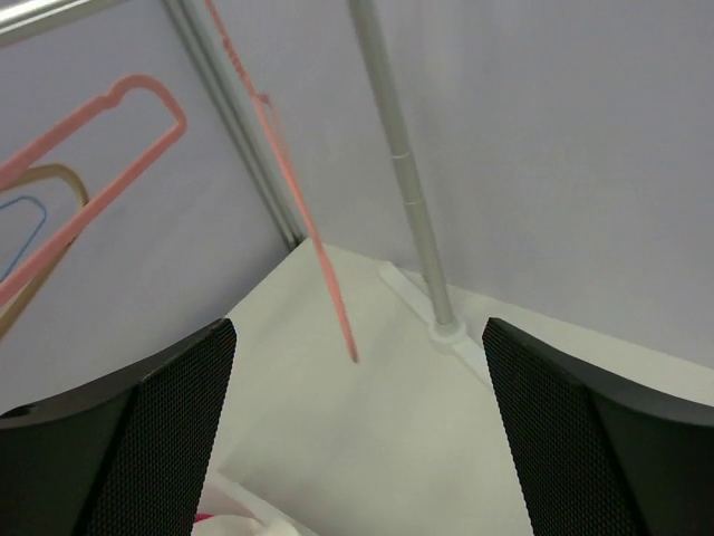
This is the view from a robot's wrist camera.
The spot at <476, 340> is at a depth of 615 mm.
The spot at <196, 448> is at a depth of 116 mm.
The spot at <451, 92> is at a depth of 462 mm.
